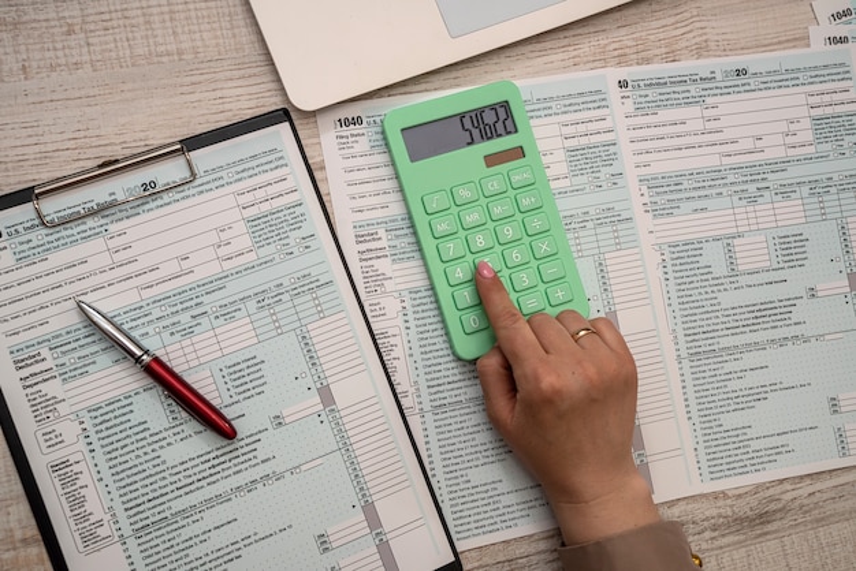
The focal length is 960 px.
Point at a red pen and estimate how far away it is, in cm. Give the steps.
Location: (162, 373)
Edge pixels: (75, 299), (234, 437)
Apparent size = √((234 - 75)² + (437 - 299)²) = 211 px
Physical size ≈ 12.7 cm
Depth = focal length · physical size / apparent size = 960 · 12.7 / 211 = 57.8 cm
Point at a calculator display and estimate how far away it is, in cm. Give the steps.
Location: (458, 131)
Edge pixels: (405, 146), (512, 116)
Apparent size = √((512 - 405)² + (146 - 116)²) = 111 px
Physical size ≈ 7.2 cm
Depth = focal length · physical size / apparent size = 960 · 7.2 / 111 = 62.3 cm
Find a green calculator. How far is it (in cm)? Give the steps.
Location: (482, 208)
Edge pixels: (446, 96), (525, 314)
Apparent size = √((525 - 446)² + (314 - 96)²) = 232 px
Physical size ≈ 15.0 cm
Depth = focal length · physical size / apparent size = 960 · 15.0 / 232 = 62.1 cm
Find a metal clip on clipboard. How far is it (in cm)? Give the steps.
Location: (112, 185)
Edge pixels: (36, 209), (190, 160)
Apparent size = √((190 - 36)² + (209 - 160)²) = 162 px
Physical size ≈ 10.0 cm
Depth = focal length · physical size / apparent size = 960 · 10.0 / 162 = 59.3 cm
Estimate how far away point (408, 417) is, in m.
0.618
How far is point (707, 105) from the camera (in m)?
0.651
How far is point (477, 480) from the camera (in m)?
0.623
